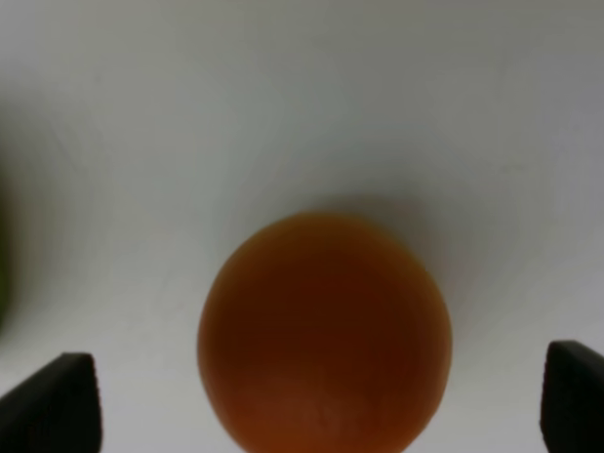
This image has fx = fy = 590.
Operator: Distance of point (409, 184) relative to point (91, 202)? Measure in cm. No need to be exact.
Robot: approx 10 cm
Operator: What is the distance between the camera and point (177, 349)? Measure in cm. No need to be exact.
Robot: Roughly 19 cm.
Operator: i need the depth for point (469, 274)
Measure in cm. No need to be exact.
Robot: 18 cm, roughly.
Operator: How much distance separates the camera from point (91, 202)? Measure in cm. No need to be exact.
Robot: It's 18 cm away.
